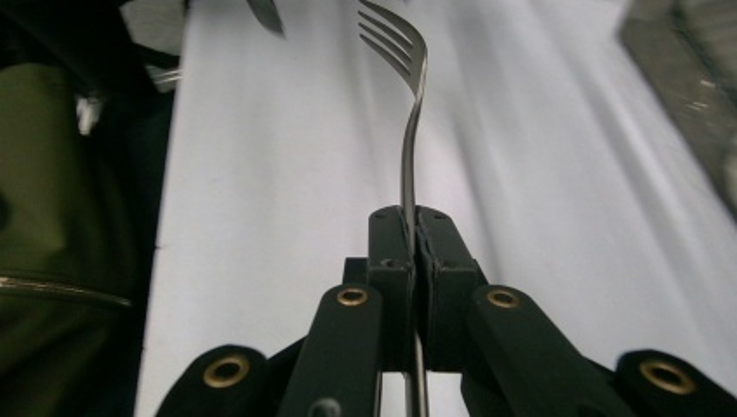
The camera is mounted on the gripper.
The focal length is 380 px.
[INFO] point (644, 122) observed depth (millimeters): 178
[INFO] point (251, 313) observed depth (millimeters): 173
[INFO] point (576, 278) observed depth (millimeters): 154
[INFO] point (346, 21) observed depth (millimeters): 248
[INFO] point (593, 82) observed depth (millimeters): 194
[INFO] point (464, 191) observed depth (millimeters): 180
